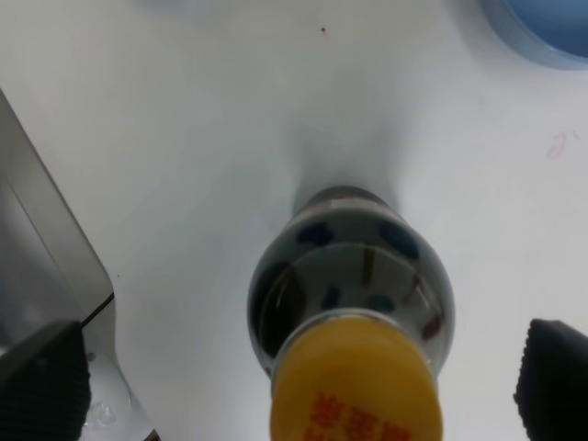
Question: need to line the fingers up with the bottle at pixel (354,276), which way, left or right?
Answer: Easy: right.

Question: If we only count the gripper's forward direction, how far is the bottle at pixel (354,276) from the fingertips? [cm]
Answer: 2.8 cm more.

